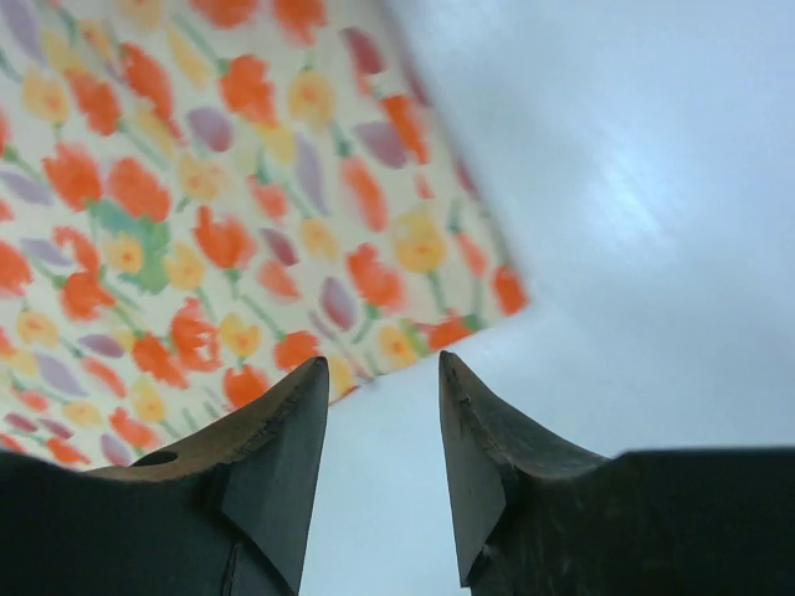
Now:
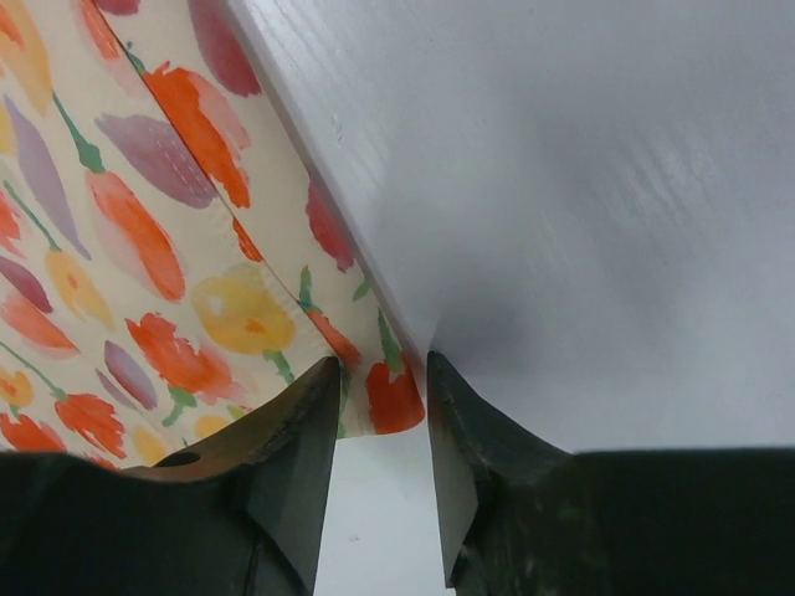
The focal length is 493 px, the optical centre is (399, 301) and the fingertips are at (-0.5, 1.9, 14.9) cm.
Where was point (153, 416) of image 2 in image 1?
[347, 337]
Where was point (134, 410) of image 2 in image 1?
[330, 338]
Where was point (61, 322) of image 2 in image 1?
[298, 271]
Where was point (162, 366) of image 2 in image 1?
[362, 287]
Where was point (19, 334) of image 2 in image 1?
[264, 290]
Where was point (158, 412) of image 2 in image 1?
[352, 331]
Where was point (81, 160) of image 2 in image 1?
[337, 153]
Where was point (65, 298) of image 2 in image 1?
[307, 249]
